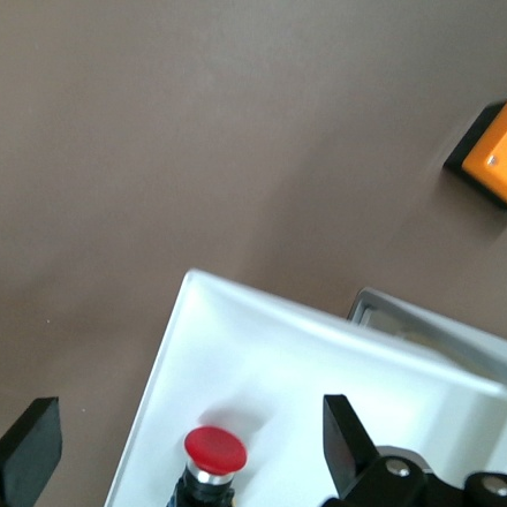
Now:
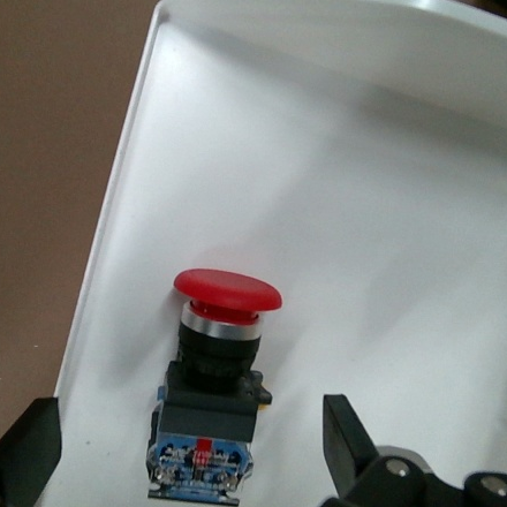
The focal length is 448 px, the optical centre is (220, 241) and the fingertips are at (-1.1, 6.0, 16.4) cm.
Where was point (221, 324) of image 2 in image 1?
[208, 473]
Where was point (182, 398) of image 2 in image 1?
out of view
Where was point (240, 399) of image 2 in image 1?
out of view
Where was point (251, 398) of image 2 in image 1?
out of view
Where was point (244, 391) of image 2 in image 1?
out of view
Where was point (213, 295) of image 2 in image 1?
[205, 458]
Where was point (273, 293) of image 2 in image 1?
[241, 456]
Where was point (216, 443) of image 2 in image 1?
out of view
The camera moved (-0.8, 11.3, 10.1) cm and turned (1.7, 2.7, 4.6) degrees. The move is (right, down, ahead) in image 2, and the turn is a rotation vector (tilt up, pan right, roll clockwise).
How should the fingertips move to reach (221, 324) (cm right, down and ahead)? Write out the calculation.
Match in image 1: (208, 473)
Lens distortion: small
With the camera's turn undone = (208, 473) rotated by (-1.7, -2.7, -4.6) degrees = (206, 492)
Parallax in y = 492 - 324 = 168 px
Pixels from centre = 492 - 241 = 251 px
Depth = (focal length * move down - pixels from centre * move ahead) / parallax = (448 * 11.3 - 251 * 10.1) / 168 = (5062.4 - 2535.1) / 168 = 2527.3 / 168 = 15.0 cm
Right of the camera = (x - centre x) * depth / focal length = (221 - 220) * 15.0 / 448 = 0.0 cm
Down from the camera = (y - centre y) * depth / focal length = (324 - 241) * 15.0 / 448 = 2.8 cm
From the fingertips = (right, down, depth) - fingertips = (0.0, 2.8, 15.0) - (-1.1, 6.0, 16.4) = (1.1, -3.2, -1.4) cm
Is that point where the fingertips would close? no
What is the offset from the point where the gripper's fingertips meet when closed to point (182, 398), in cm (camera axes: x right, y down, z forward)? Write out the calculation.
Match in image 1: out of view, so can't triangulate
Depth by eye ≈ 14.9 cm
Right of the camera = (x - centre x) * depth / focal length = (182 - 220) * 14.9 / 448 = -1.3 cm
Down from the camera = (y - centre y) * depth / focal length = (398 - 241) * 14.9 / 448 = 5.2 cm
From the fingertips = (right, down, depth) - fingertips = (-1.3, 5.2, 14.9) - (-1.1, 6.0, 16.4) = (-0.2, -0.8, -1.5) cm
Is that point where the fingertips would close? yes
